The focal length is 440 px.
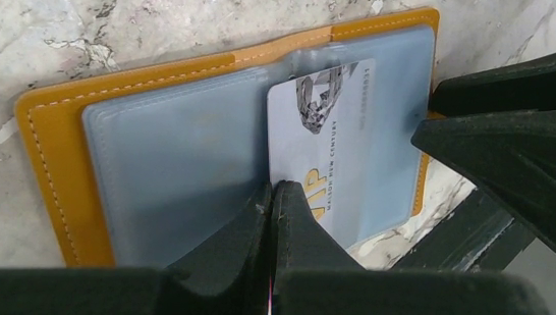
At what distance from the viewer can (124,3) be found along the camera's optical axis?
0.113 m

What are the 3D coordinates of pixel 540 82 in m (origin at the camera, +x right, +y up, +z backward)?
(0.103, 0.029, -0.166)

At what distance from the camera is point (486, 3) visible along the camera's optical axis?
204mm

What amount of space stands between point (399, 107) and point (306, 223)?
94 mm

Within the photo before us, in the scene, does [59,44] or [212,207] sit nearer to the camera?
[59,44]

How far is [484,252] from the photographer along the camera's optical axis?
32.2 centimetres

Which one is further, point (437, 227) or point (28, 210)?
point (437, 227)

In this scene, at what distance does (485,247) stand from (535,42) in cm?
15.2

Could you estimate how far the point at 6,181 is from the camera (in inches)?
4.56

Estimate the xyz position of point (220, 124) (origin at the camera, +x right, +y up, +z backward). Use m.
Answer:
(-0.017, 0.010, -0.134)

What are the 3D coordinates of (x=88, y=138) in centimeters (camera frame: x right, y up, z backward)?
(-4.9, 0.5, -11.6)

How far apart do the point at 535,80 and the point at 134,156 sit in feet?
0.491

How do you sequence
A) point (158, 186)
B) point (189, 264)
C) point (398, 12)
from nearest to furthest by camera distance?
point (189, 264) < point (158, 186) < point (398, 12)

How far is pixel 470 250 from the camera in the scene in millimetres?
307

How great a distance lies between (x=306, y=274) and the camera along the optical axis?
0.034 meters

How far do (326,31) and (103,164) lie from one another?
3.35 inches

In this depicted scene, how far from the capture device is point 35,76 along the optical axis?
0.358 feet

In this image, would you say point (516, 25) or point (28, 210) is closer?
point (28, 210)

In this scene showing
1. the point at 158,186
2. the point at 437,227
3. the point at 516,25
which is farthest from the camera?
the point at 437,227

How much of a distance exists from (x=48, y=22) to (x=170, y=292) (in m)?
0.094

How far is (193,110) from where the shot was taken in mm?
127

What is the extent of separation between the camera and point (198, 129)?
0.429ft

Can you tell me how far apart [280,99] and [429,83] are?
8.0cm
